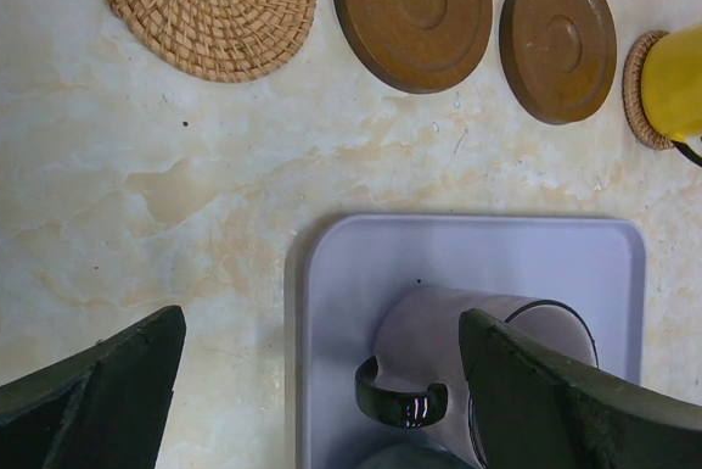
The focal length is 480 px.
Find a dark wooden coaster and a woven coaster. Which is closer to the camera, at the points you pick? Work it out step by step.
Dark wooden coaster: at (416, 21), depth ~ 27.5 cm
Woven coaster: at (228, 23), depth ~ 22.8 cm
Depths: 22.8 < 27.5
Closer: woven coaster
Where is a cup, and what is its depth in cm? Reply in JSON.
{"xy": [400, 401], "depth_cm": 20.2}
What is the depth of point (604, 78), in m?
0.348
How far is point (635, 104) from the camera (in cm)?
37.6
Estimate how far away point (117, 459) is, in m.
0.103
